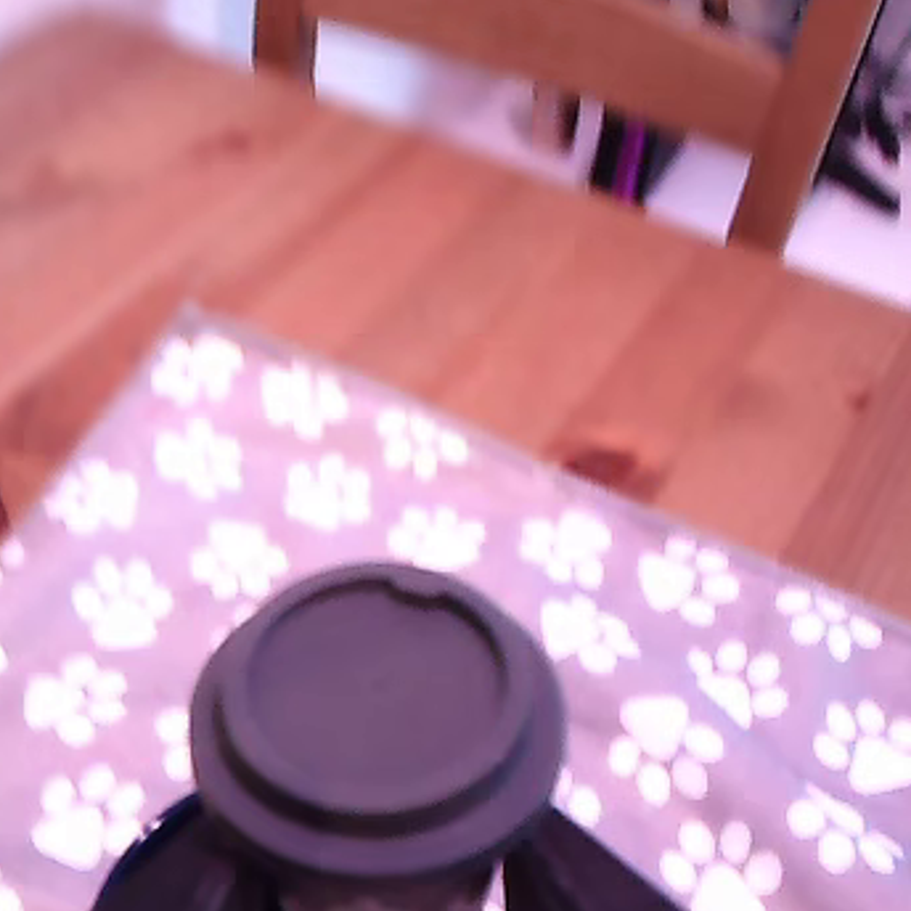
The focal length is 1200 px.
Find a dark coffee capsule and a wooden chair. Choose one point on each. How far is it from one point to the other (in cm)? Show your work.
Dark coffee capsule: at (374, 740), depth: about 10.1 cm
Wooden chair: at (586, 19), depth: about 63.4 cm
Offset across the image: about 32.3 cm
Depth offset = 63.4 - 10.1 = 53.3 cm
Distance = sqrt(offset across the image^2 + depth offset^2) = sqrt(32.3^2 + 53.3^2) = 62.3 cm
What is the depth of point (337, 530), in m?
0.43
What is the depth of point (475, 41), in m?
0.67
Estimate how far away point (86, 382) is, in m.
0.49
